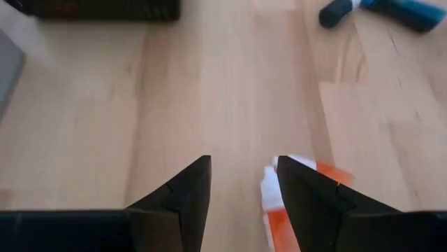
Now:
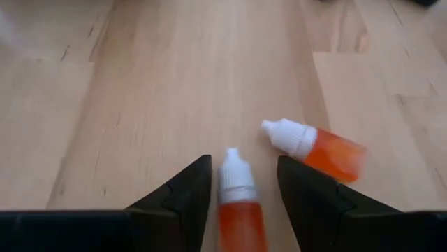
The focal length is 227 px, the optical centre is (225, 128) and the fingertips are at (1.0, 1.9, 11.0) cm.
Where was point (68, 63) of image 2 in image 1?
[117, 99]
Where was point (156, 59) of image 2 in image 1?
[188, 94]
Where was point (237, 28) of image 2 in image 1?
[253, 60]
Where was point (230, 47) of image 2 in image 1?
[248, 80]
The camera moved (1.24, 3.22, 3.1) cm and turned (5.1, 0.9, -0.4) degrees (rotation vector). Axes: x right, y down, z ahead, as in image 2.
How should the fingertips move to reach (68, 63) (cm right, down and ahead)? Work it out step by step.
Match in image 1: (117, 99)
Lens distortion: small
With the camera's turn undone = (117, 99) rotated by (-5.1, -0.9, 0.4) degrees = (114, 118)
Shift in y = 118 - 63 = 55 px
Pixels from centre = 118 - 128 = -10 px
Depth = (focal length · move down - pixels from centre · move ahead) / shift = (227 · 3.22 - (-10) · 3.1) / 55 = (730.94 - (-31)) / 55 = 761.94 / 55 = 13.9 cm
Right of the camera ≈ -9.8 cm
Down from the camera ≈ -4.0 cm
From the fingertips = (right, down, depth) - fingertips = (-9.8, -4.0, 13.9) - (1.0, 1.9, 11.0) = (-10.8, -5.9, 2.9) cm
Between the fingers? no
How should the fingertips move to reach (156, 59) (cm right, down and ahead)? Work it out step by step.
Match in image 1: (188, 94)
Lens distortion: small
With the camera's turn undone = (188, 94) rotated by (-5.1, -0.9, 0.4) degrees = (185, 114)
Shift in y = 114 - 59 = 55 px
Pixels from centre = 114 - 128 = -14 px
Depth = (focal length · move down - pixels from centre · move ahead) / shift = (227 · 3.22 - (-14) · 3.1) / 55 = (730.94 - (-43.4)) / 55 = 774.34 / 55 = 14.1 cm
Right of the camera = (x - centre x) · depth / focal length = (156 - 225) · 14.1 / 227 = -4.3 cm
Down from the camera = (y - centre y) · depth / focal length = (59 - 128) · 14.1 / 227 = -4.3 cm
From the fingertips = (right, down, depth) - fingertips = (-4.3, -4.3, 14.1) - (1.0, 1.9, 11.0) = (-5.3, -6.2, 3.1) cm
Between the fingers? no
